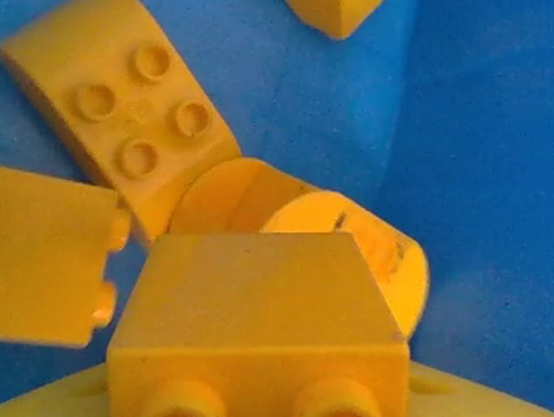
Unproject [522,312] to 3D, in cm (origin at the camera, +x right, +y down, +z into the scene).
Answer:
(5.7, 2.4, 14.5)

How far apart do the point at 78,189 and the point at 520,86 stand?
11.7 centimetres

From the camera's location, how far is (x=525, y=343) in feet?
0.466

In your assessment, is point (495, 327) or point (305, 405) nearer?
point (305, 405)

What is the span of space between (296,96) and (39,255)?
94 mm

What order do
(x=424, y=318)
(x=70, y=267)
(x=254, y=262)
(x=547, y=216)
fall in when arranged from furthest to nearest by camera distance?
1. (x=424, y=318)
2. (x=547, y=216)
3. (x=70, y=267)
4. (x=254, y=262)

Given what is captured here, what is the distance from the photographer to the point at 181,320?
0.065 meters

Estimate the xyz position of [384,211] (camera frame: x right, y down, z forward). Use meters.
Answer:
(0.034, 0.001, 0.193)

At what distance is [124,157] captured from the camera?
0.137 m

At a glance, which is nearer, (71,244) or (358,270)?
(358,270)

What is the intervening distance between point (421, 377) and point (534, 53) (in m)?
0.113

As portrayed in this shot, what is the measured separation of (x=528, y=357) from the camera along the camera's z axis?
0.141m

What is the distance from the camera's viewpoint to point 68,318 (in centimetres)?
12.0

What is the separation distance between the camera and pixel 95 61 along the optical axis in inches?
5.36

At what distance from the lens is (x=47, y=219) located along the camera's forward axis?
4.64 inches

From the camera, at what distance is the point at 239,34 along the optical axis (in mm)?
173

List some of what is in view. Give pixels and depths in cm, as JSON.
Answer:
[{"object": "yellow brick", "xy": [259, 363], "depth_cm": 6.0}]

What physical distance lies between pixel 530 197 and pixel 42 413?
123mm
